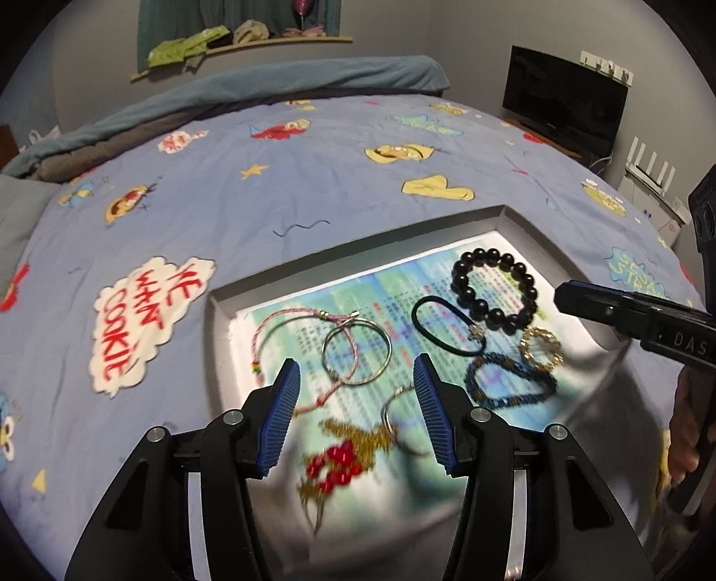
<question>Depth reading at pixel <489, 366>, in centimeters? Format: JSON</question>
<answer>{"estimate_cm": 17.7}</answer>
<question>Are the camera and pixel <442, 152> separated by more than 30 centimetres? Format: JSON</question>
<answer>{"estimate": true}</answer>
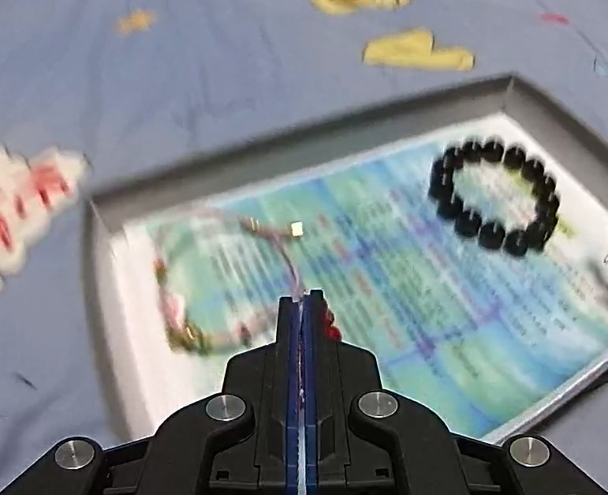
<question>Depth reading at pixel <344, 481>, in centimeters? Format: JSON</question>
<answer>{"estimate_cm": 7.2}</answer>
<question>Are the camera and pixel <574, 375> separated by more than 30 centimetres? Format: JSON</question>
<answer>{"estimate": false}</answer>
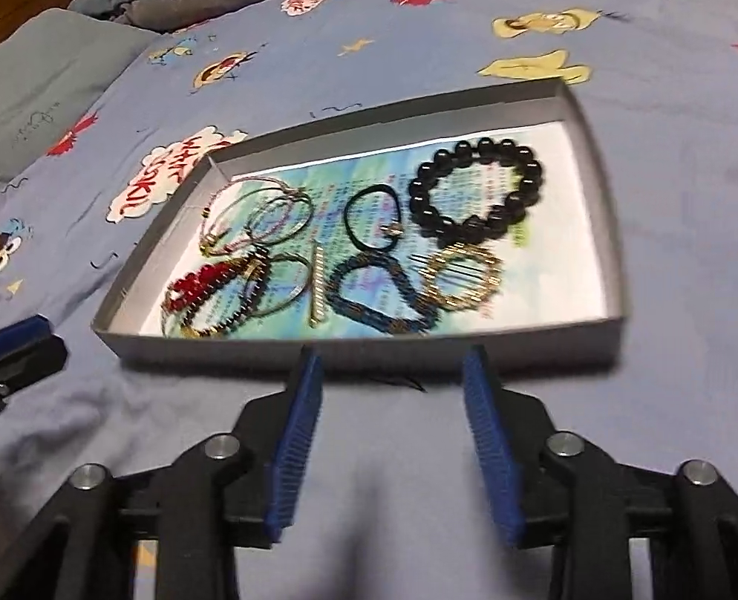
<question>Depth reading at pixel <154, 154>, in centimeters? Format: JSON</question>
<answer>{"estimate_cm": 47.5}</answer>
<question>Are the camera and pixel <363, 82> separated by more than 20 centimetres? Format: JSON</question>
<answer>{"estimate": true}</answer>
